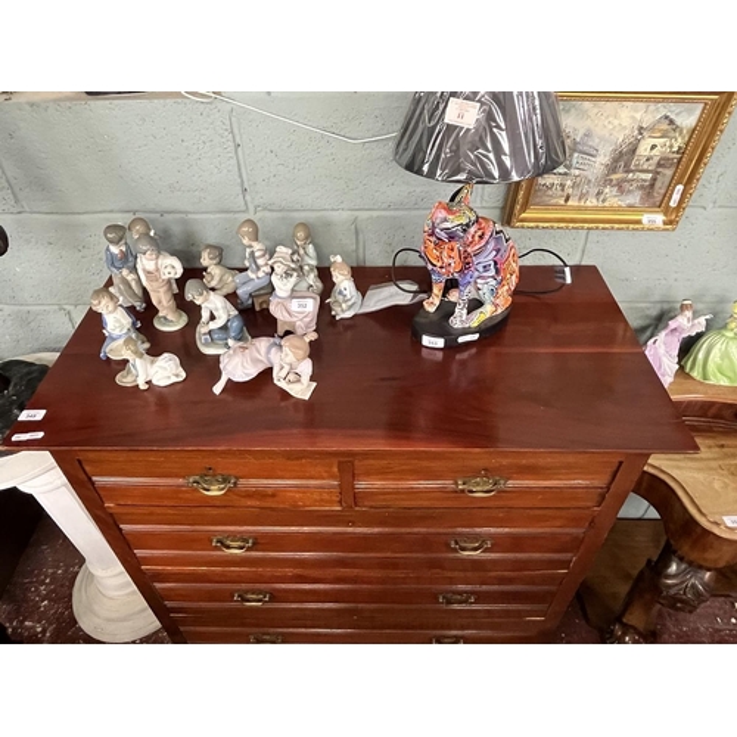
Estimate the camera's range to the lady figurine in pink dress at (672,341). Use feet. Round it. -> roughly 5 feet
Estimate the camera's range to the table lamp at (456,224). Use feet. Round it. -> roughly 4 feet
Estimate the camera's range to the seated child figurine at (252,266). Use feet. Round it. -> roughly 5 feet
